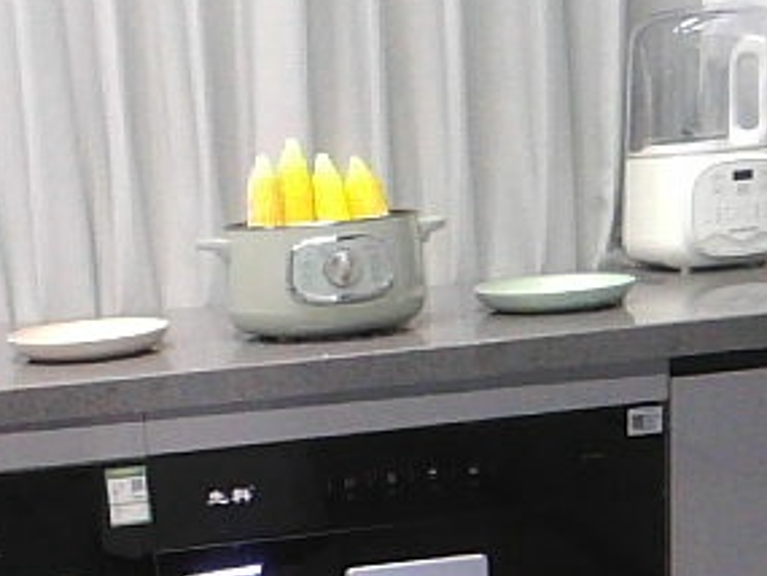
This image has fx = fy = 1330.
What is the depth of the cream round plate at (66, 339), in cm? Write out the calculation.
Actual span ≈ 18.6 cm
Edge pixels: (9, 339), (160, 339)
Span in the image = 160 - 9 = 151 px
Depth = focal length × actual span / span in the image = 1330 × 18.6 / 151 = 163.8 cm
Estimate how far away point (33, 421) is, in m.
1.398
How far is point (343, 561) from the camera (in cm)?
148.2
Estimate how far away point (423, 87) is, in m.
1.990
